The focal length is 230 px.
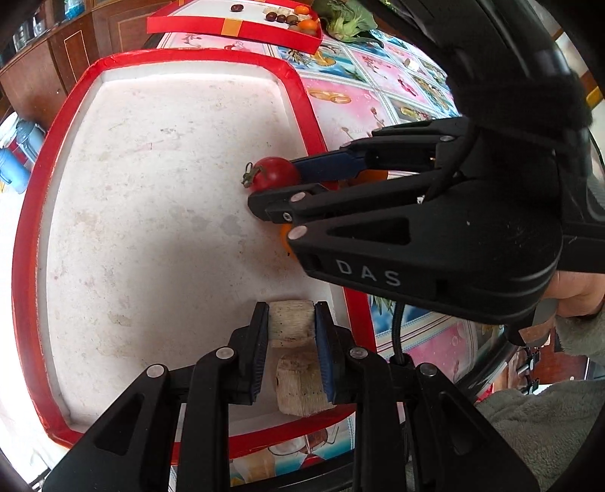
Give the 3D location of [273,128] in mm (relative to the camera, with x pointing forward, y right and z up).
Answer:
(177, -15, 101)

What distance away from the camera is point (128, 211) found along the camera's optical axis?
0.385 feet

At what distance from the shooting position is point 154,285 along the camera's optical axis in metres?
0.112

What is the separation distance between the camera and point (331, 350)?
79 millimetres

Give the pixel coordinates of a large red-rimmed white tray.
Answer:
[38, 212]

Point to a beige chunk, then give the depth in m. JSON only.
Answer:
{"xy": [290, 326], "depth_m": 0.110}

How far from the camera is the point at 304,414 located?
9.3 cm

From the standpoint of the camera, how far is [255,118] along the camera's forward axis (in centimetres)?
17.4

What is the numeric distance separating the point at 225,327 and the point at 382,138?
13.8 centimetres

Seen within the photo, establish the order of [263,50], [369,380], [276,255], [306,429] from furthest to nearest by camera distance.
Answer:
[263,50], [276,255], [306,429], [369,380]

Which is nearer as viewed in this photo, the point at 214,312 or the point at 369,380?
the point at 369,380

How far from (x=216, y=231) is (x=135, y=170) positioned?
0.241ft

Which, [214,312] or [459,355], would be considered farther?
[459,355]

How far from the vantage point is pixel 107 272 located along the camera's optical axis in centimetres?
10.3

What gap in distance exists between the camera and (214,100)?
6.50 inches

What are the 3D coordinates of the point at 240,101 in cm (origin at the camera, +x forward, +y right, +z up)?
(17.5, -4.5, 13.1)

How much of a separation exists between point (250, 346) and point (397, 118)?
0.310m

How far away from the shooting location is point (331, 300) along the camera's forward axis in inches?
5.79

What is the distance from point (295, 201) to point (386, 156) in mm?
64
